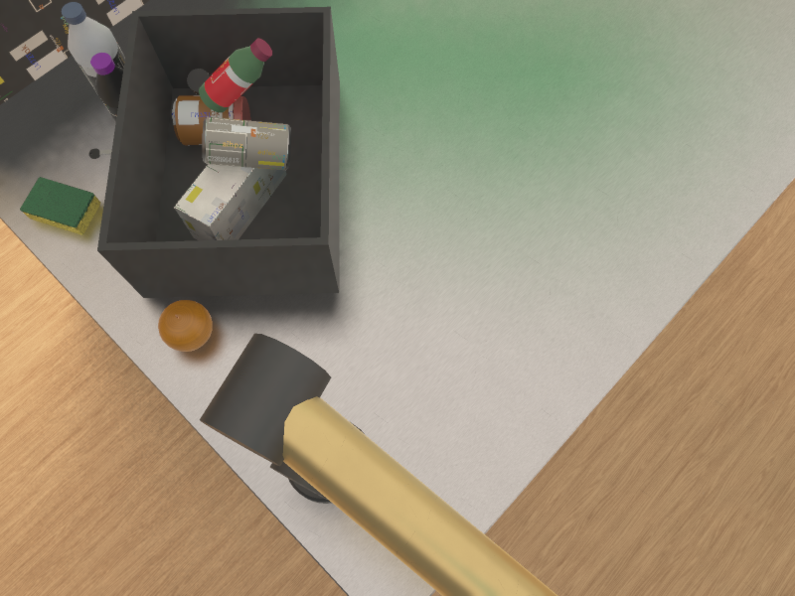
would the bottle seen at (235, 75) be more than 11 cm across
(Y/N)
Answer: N
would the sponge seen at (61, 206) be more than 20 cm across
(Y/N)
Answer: N
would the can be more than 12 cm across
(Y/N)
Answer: N
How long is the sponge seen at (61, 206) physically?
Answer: 10.5 cm
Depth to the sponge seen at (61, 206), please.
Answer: 105.0 cm
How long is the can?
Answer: 12.1 cm
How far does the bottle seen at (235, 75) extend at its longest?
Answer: 13.4 cm
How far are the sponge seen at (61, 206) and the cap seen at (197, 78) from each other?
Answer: 29.2 cm
